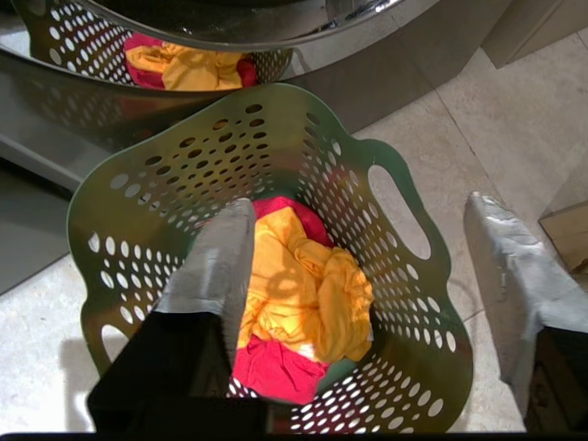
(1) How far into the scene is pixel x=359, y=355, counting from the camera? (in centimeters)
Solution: 60.2cm or so.
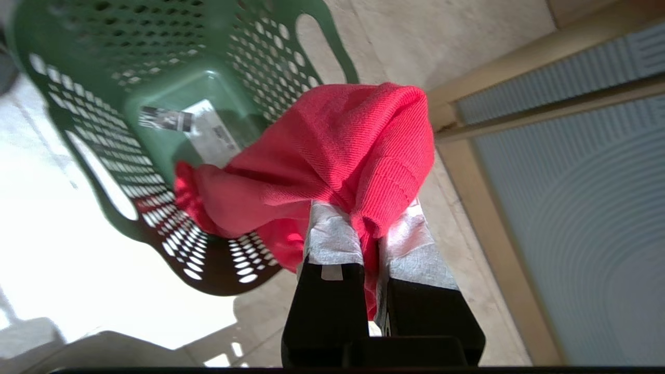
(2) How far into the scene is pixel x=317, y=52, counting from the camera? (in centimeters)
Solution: 76.9cm or so.
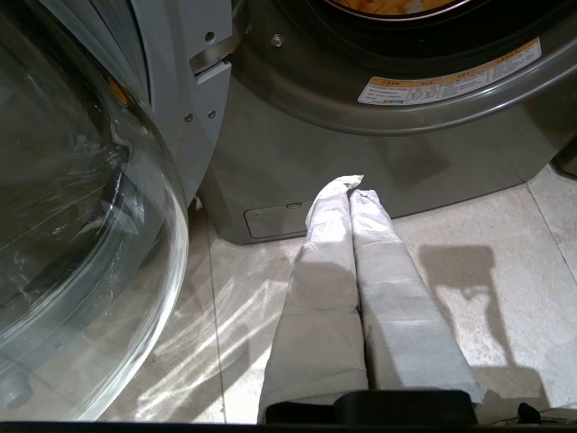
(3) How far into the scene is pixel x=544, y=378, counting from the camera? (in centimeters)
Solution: 62.1cm or so.
